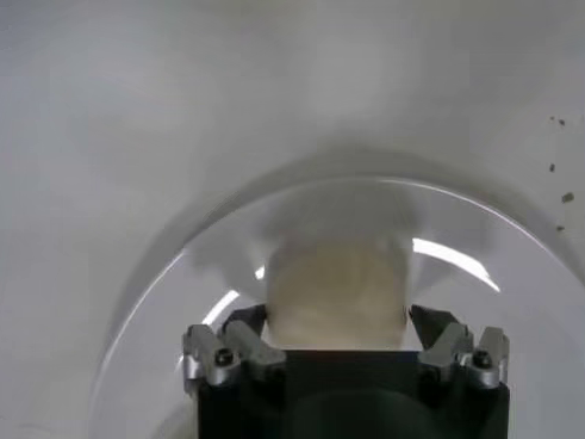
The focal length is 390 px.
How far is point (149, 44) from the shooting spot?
0.247 meters

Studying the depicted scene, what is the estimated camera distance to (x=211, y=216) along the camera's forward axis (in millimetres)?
245

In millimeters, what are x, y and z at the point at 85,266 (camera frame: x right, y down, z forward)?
(-125, 29, 245)

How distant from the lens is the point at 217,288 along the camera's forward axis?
231 millimetres

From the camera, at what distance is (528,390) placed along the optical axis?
0.773 ft

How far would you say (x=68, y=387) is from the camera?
244mm

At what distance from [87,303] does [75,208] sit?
5.8cm

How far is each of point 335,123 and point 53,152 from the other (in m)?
0.173

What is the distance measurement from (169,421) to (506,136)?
0.901 ft

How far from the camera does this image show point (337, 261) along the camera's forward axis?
0.244 m

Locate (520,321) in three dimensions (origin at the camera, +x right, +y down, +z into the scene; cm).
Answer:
(14.2, 6.4, 23.2)

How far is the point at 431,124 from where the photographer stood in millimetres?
244

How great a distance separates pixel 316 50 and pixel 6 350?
262 mm

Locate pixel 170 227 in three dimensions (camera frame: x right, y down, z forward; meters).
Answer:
(-0.074, 0.005, 0.245)

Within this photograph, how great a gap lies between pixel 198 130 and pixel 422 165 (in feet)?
0.467

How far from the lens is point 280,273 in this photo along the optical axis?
0.237m

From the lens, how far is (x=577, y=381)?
0.758ft

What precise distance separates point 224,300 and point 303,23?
17.8 centimetres
